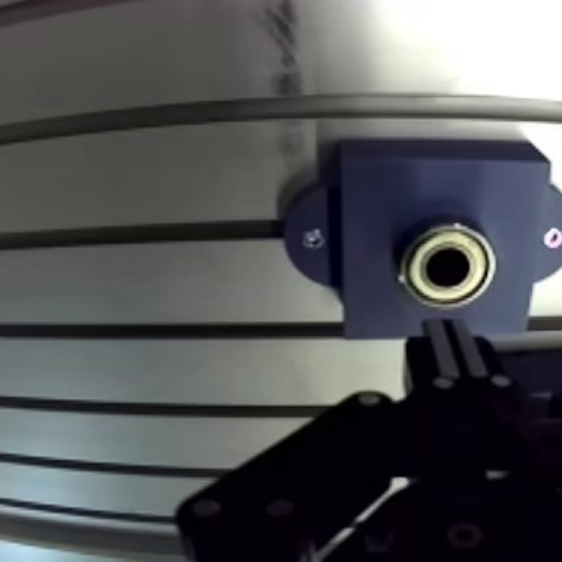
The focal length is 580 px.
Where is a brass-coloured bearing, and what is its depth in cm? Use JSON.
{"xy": [450, 262], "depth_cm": 20.4}
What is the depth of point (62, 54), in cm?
18.8
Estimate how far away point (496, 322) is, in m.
0.22
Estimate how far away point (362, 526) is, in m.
0.10
